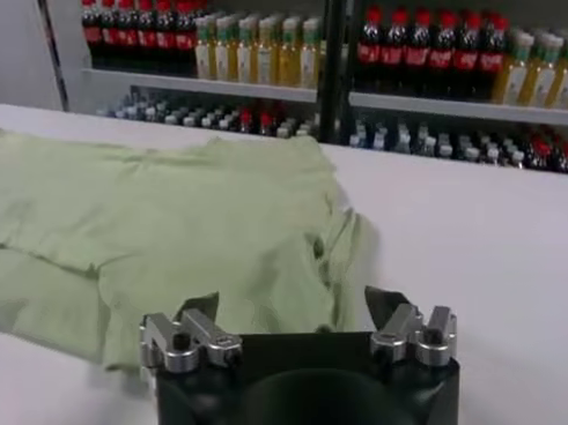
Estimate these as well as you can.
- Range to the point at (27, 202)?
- 0.418 m.
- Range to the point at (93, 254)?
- 0.344 m.
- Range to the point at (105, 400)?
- 0.228 m.
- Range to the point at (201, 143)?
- 0.579 m.
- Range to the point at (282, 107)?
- 1.517 m.
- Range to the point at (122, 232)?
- 0.375 m.
